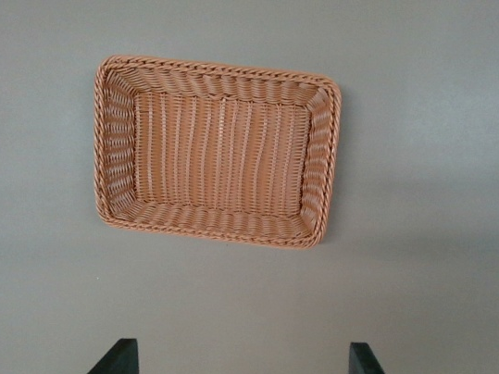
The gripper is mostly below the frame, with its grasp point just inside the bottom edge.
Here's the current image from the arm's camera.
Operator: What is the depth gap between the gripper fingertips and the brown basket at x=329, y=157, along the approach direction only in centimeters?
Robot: 35.3
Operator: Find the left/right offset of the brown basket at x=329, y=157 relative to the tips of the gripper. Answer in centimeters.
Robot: 9.7 to the right
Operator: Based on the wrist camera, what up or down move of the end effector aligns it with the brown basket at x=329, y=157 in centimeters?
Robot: 12.8 up
